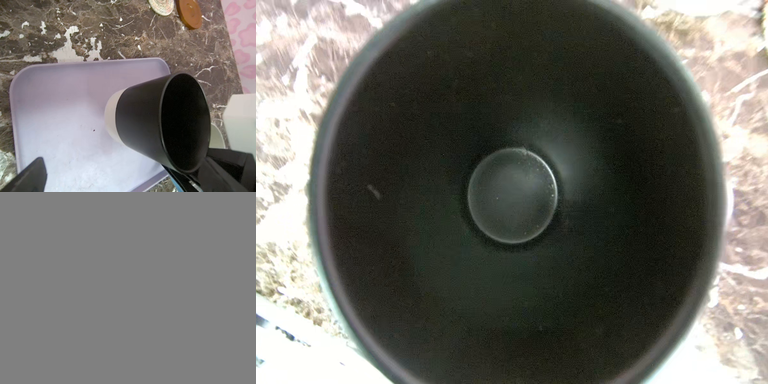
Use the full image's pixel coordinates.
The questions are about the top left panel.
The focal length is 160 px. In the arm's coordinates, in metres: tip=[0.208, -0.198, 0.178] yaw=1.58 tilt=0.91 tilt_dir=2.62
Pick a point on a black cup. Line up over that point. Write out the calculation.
Black cup: pixel (159, 120)
Going straight down, the gripper lands at: (54, 142)
Gap right in the picture ≈ 0.046 m
Gap up in the picture ≈ 0.026 m
Picture right, in the arm's axes = (cos(yaw), sin(yaw)) = (cos(1.58), sin(1.58)) = (-0.009, 1.000)
Picture up, in the arm's axes = (-sin(yaw), cos(yaw)) = (-1.000, -0.009)
Move = gap right × picture right + gap up × picture up = 0.046 × (-0.009, 1.000) + 0.026 × (-1.000, -0.009) = (-0.026, 0.046) m
New position = tip + move = (0.208, -0.198) + (-0.026, 0.046) = (0.182, -0.152) m
Distance to move = √((-0.026)² + 0.046²) = 0.053 m
Already lined up (within 0.02 m)? 0.053 ≥ 0.02, so no
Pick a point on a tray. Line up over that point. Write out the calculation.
Tray: pixel (56, 90)
Going straight down, the gripper lands at: (54, 142)
Gap right in the picture ≈ -0.004 m
Gap up in the picture ≈ 0.069 m
Picture right, in the arm's axes = (cos(yaw), sin(yaw)) = (cos(1.58), sin(1.58)) = (-0.009, 1.000)
Picture up, in the arm's axes = (-sin(yaw), cos(yaw)) = (-1.000, -0.009)
Move = gap right × picture right + gap up × picture up = -0.004 × (-0.009, 1.000) + 0.069 × (-1.000, -0.009) = (-0.069, -0.005) m
New position = tip + move = (0.208, -0.198) + (-0.069, -0.005) = (0.139, -0.203) m
Distance to move = √((-0.069)² + (-0.005)²) = 0.069 m
Already lined up (within 0.02 m)? 0.069 ≥ 0.02, so no
